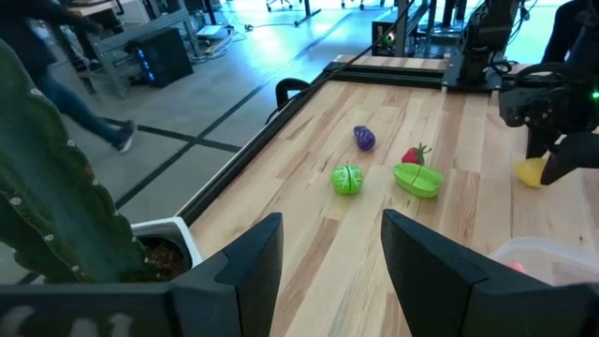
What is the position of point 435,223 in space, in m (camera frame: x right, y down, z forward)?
(0.196, 0.076, 0.446)

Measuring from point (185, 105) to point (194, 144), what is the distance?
2.584 ft

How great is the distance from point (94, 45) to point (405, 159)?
353.1cm

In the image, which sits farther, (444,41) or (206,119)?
(444,41)

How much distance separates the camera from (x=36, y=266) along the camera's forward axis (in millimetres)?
203

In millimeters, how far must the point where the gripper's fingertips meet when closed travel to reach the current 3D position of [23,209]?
173

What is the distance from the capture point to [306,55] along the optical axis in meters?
3.57

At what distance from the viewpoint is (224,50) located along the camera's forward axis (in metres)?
4.14

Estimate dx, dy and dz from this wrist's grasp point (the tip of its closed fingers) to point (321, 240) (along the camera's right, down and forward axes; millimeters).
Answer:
(17, 81, 335)

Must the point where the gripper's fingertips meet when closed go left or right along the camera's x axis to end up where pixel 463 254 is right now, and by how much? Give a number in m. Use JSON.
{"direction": "right", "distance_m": 0.028}

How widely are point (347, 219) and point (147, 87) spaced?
3.61 m

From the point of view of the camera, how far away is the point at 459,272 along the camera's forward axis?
62 mm

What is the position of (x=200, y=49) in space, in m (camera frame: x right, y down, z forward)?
(-1.389, -1.666, 4.105)

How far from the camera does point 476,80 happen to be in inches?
28.01

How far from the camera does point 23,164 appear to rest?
0.545 feet

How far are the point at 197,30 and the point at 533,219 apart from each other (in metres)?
5.00

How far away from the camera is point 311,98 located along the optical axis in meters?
0.80

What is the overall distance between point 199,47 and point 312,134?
403.6 centimetres

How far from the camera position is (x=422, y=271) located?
0.08m

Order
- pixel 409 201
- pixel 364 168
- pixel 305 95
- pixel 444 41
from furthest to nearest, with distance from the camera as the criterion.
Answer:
pixel 444 41, pixel 305 95, pixel 364 168, pixel 409 201

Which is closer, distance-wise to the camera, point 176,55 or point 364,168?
point 364,168

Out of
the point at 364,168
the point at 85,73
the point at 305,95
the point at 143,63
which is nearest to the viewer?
the point at 364,168

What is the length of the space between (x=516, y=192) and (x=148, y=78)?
367.9 centimetres

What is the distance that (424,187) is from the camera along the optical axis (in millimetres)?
462

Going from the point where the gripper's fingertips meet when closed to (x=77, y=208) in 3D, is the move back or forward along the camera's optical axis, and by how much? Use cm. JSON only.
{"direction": "forward", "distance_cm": 8.8}

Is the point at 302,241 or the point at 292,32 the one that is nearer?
the point at 302,241

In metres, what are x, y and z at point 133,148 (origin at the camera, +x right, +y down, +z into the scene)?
(-1.363, -0.186, 2.423)
